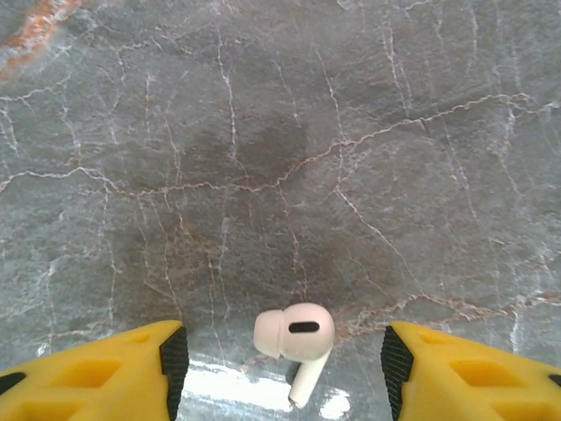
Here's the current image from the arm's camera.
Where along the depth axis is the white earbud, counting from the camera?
8.9 centimeters

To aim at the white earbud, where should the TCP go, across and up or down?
right 0.4 centimeters / up 0.4 centimeters

